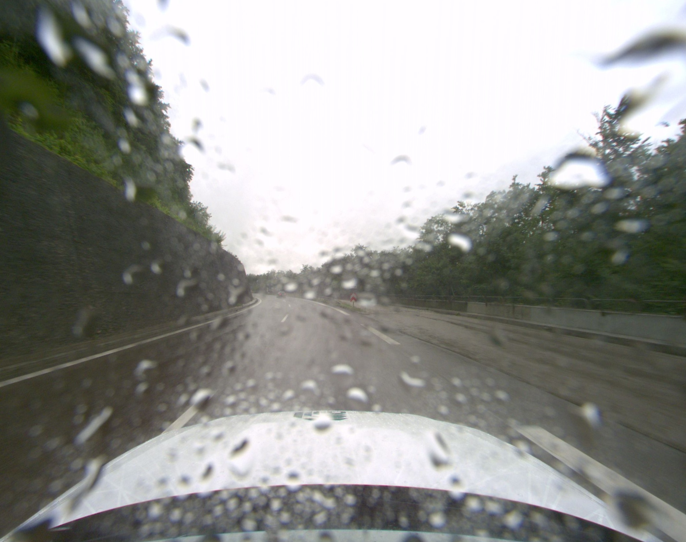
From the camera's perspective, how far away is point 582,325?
12.8 meters

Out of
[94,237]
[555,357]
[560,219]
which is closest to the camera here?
[555,357]

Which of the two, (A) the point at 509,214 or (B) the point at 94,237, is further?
(A) the point at 509,214

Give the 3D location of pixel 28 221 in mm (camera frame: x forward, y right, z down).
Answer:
(8225, -8715, -1357)

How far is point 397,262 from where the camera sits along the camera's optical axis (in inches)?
2075

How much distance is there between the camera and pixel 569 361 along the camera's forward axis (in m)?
7.09

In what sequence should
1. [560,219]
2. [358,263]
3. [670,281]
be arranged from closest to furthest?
[670,281]
[358,263]
[560,219]

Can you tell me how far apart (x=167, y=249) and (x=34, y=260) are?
926 cm

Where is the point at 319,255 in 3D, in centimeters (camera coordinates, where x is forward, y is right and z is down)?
(2708, -209, -118)

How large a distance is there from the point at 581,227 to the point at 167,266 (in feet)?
88.6

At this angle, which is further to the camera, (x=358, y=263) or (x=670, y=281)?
(x=358, y=263)

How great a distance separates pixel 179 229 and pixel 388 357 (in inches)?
713

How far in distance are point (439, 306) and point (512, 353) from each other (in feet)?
68.0

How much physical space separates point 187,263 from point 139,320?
789 cm

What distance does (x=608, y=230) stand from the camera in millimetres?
21798

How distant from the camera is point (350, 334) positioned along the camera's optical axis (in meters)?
26.6

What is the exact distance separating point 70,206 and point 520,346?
14503mm

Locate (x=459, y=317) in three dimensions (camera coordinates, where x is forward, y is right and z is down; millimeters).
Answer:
(19584, 6833, 2788)

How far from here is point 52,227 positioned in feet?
29.9

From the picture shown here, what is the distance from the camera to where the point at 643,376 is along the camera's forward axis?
5930 mm

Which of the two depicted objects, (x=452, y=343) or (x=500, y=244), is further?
(x=500, y=244)

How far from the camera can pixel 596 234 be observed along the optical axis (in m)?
22.8

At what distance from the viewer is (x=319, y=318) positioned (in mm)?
26552
